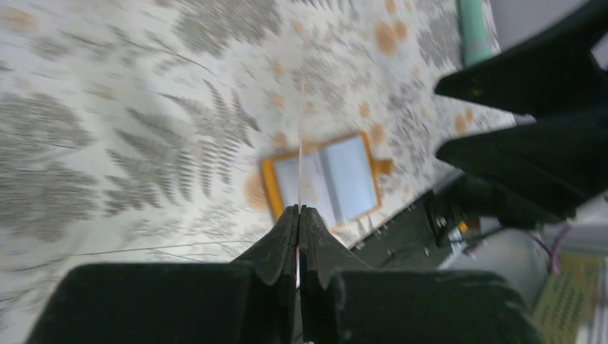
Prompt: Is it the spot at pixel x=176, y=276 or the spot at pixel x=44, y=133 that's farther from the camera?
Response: the spot at pixel x=44, y=133

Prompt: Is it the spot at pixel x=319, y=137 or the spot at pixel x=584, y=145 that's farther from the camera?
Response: the spot at pixel x=319, y=137

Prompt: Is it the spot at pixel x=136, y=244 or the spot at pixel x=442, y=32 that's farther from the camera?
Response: the spot at pixel x=442, y=32

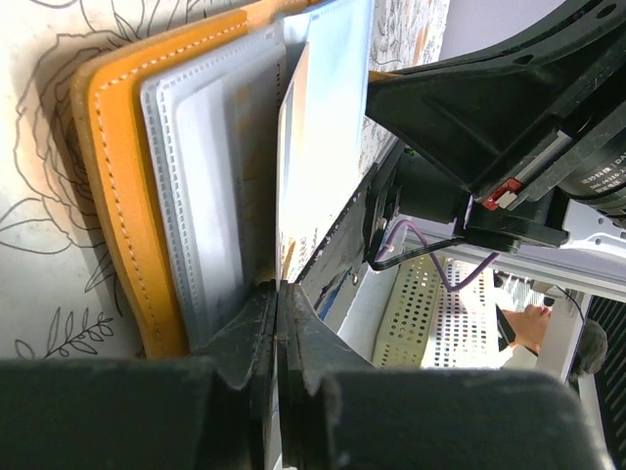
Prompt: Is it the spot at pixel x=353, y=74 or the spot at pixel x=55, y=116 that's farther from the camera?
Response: the spot at pixel x=353, y=74

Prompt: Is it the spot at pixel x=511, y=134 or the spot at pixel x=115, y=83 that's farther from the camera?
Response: the spot at pixel x=511, y=134

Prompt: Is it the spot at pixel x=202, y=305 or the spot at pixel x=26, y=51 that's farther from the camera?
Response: the spot at pixel x=202, y=305

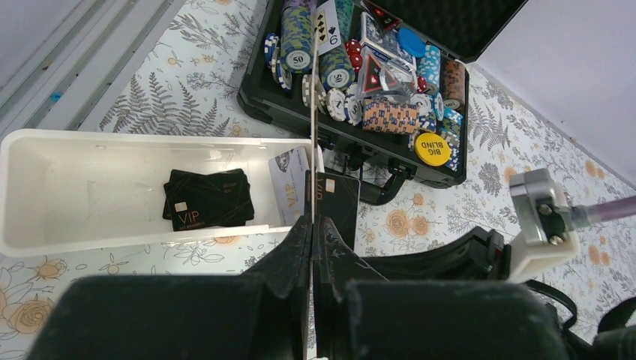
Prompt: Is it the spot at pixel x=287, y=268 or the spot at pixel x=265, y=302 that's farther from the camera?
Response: the spot at pixel x=287, y=268

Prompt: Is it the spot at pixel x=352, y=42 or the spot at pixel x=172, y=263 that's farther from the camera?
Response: the spot at pixel x=352, y=42

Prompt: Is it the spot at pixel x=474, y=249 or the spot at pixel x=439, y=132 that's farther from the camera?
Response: the spot at pixel x=439, y=132

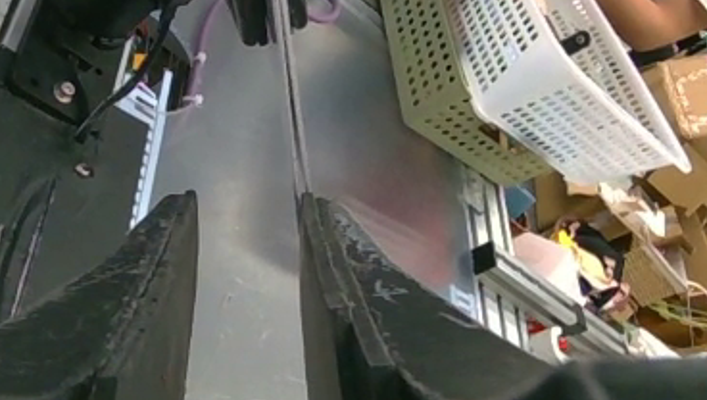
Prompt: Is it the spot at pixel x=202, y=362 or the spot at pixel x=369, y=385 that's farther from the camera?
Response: the spot at pixel x=202, y=362

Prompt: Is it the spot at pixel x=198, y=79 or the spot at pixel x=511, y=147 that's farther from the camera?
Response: the spot at pixel x=511, y=147

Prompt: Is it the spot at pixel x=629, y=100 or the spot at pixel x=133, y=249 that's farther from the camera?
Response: the spot at pixel x=629, y=100

